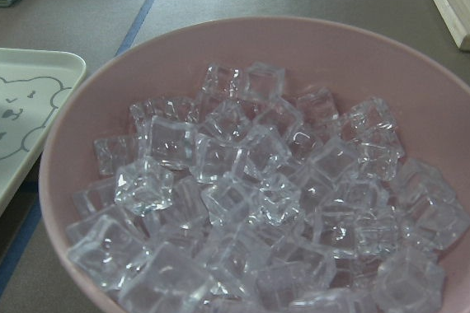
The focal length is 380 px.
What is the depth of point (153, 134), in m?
0.201
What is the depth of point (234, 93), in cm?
23.7
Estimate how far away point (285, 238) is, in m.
0.181
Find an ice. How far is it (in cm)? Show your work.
Location: (409, 281)
Edges: (376, 301), (442, 268)
Span in pixels = sqrt((442 - 376)^2 + (301 - 268)^2) = 74 px
Physical span ≈ 3.2 cm
Depth = focal length * physical span / span in pixels = 380 * 3.2 / 74 = 16.4 cm
